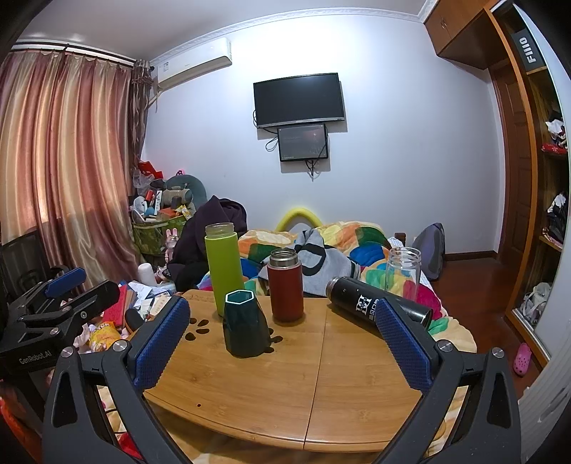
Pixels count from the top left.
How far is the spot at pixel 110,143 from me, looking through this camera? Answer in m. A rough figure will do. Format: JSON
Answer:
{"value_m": 1.5}
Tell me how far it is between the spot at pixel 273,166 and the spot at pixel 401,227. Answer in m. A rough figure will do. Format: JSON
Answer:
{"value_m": 1.2}
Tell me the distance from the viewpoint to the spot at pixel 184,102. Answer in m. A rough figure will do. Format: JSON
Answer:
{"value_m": 1.8}
